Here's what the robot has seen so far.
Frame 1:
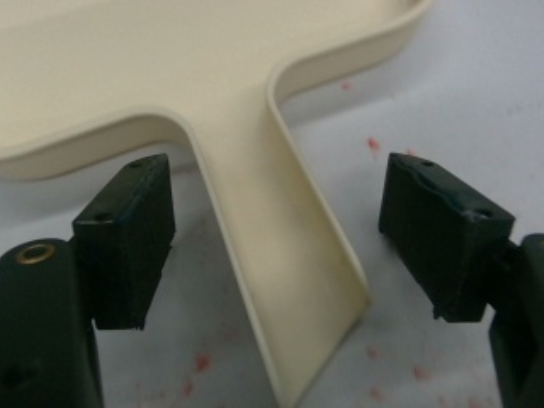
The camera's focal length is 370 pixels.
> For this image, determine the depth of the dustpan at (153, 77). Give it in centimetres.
13.3 centimetres
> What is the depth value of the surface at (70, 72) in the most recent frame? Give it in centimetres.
13.5 centimetres
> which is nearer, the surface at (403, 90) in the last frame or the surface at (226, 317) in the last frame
The surface at (226, 317) in the last frame
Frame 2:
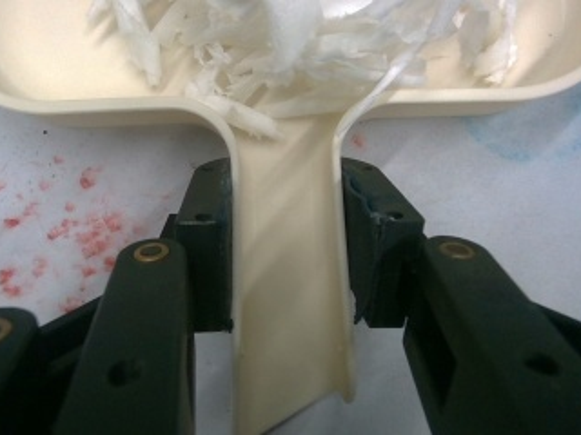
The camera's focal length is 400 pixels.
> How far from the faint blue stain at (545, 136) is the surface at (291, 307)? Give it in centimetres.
8.6 centimetres
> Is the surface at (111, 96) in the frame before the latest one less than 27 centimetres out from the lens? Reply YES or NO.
YES
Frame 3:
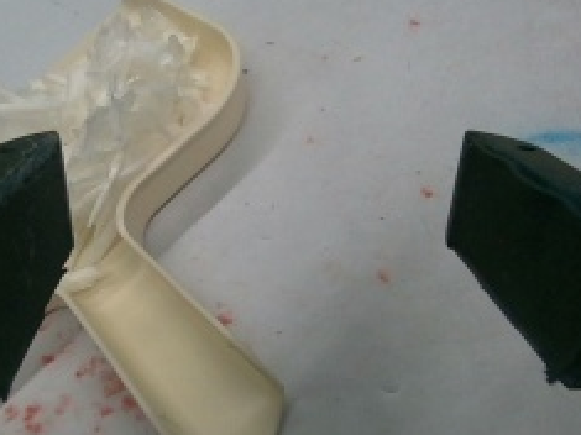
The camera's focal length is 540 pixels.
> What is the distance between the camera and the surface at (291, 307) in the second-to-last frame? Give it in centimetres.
10.2 centimetres
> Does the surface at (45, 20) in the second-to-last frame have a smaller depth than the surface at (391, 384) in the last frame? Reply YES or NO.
YES
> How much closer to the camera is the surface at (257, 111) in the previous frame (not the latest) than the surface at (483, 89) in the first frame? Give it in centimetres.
2.7 centimetres
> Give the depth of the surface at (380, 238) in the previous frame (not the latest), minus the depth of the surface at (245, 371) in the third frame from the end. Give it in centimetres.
-2.3 centimetres
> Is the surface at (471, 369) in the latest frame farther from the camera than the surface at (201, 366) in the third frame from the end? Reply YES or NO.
YES
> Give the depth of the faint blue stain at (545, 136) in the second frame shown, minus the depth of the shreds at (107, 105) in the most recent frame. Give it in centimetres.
-3.7 centimetres
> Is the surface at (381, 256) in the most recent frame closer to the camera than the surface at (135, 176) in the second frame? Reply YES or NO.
NO
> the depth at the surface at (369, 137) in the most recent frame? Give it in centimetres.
17.5 centimetres
